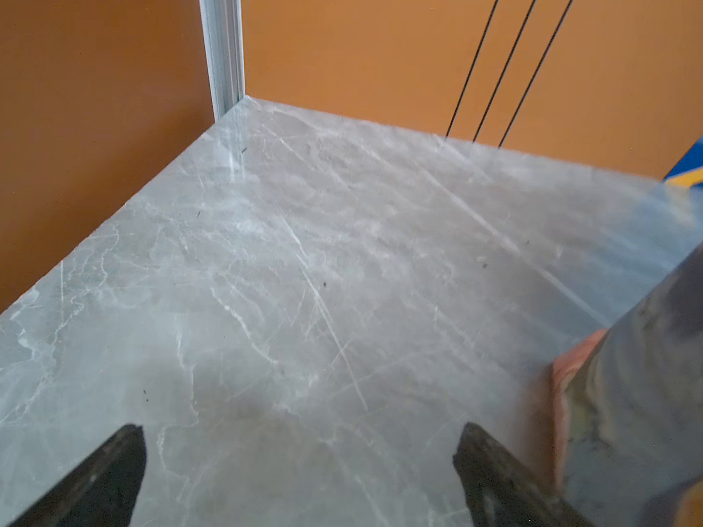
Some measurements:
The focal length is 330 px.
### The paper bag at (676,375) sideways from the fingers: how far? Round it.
Roughly 0.14 metres to the right for the paper bag at (676,375).

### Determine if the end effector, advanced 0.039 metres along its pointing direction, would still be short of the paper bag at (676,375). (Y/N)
N.

